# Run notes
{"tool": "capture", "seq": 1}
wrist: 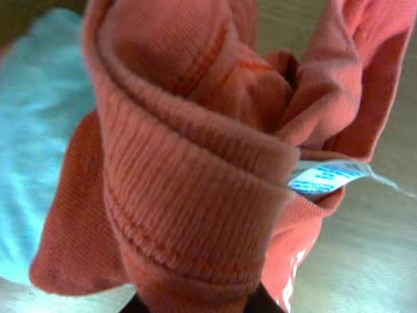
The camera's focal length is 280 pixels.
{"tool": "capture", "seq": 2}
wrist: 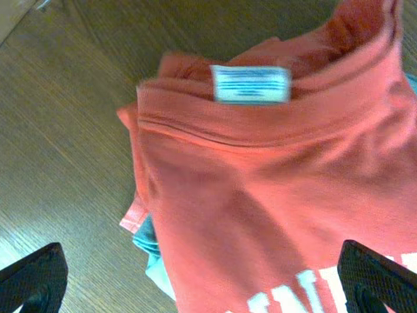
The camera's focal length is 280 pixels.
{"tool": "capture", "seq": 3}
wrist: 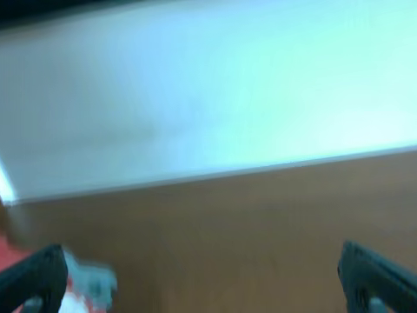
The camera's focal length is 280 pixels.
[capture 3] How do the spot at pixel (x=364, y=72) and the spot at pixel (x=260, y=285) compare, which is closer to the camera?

the spot at pixel (x=260, y=285)

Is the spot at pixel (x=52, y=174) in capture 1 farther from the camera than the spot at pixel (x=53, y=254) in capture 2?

yes

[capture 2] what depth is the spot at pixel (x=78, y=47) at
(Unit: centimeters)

around 26.0 centimetres

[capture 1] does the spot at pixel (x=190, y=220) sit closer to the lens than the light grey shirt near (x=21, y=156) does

yes

